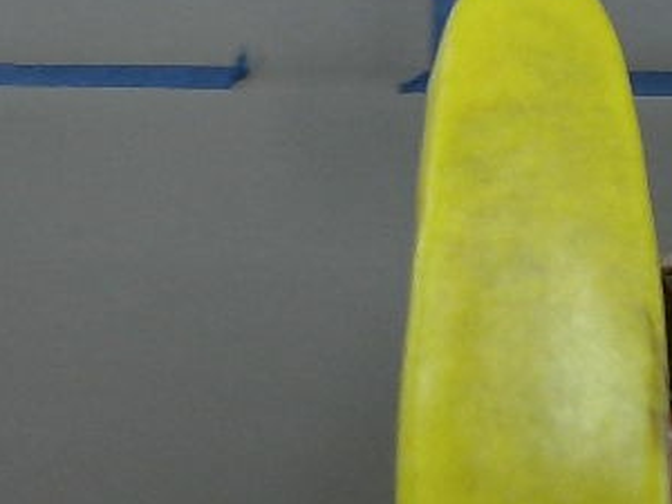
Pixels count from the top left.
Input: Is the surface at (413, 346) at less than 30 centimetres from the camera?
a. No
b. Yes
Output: b
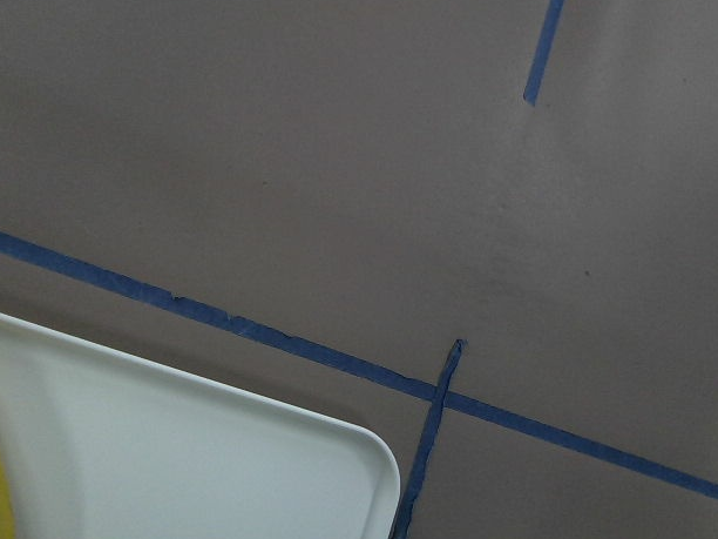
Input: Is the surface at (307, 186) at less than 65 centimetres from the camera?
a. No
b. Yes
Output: b
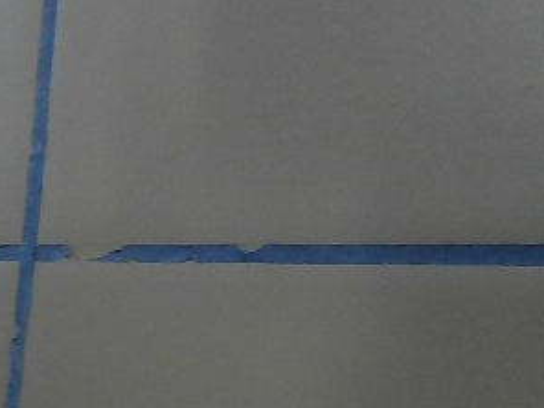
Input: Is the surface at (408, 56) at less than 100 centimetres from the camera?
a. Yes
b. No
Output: a
